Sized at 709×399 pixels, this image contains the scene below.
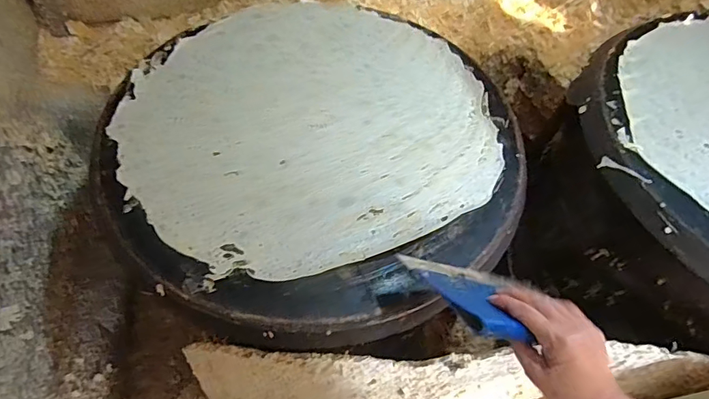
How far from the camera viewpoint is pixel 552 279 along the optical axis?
0.99 meters

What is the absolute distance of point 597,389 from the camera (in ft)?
1.33

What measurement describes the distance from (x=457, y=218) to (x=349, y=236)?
5.78 inches

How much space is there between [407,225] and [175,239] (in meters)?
0.30

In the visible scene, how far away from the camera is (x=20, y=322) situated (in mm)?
700

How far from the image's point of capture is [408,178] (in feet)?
2.10

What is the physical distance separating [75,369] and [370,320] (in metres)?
0.67

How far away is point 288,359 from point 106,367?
2.029ft

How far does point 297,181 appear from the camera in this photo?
617 millimetres

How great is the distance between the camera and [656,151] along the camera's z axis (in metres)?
0.69

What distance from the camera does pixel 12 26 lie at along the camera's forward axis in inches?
31.25

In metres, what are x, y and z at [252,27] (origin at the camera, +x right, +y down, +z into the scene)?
(-0.183, -0.306, 0.810)

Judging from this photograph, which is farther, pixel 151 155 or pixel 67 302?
pixel 67 302

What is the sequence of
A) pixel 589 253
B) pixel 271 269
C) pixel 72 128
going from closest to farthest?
pixel 271 269 < pixel 589 253 < pixel 72 128

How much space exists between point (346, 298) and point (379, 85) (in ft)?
1.20

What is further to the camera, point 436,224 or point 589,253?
point 589,253

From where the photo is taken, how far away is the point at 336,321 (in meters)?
0.53

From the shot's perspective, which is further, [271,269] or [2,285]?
[2,285]

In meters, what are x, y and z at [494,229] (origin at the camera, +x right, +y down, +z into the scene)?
(0.181, 0.039, 0.619)

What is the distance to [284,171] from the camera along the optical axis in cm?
62.6

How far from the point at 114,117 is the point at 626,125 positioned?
2.529 ft

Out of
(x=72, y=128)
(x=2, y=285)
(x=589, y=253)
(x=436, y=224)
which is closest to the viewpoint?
(x=436, y=224)

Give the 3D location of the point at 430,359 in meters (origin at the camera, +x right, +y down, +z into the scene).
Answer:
(0.104, 0.223, 0.651)
